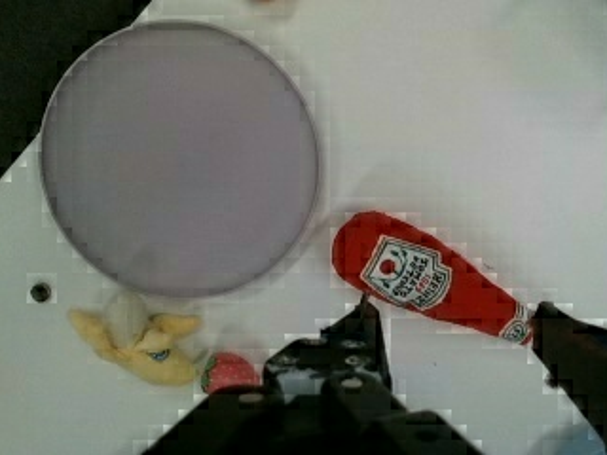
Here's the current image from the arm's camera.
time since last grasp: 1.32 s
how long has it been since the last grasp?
1.32 s

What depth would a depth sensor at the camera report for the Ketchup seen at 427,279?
47.8 centimetres.

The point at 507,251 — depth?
52.8 centimetres.

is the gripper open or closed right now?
the gripper is open, with its two fingers apart.

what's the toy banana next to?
the peeled toy banana is next to the strawberry.

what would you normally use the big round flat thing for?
serving or holding food

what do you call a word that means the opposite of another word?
an antonym

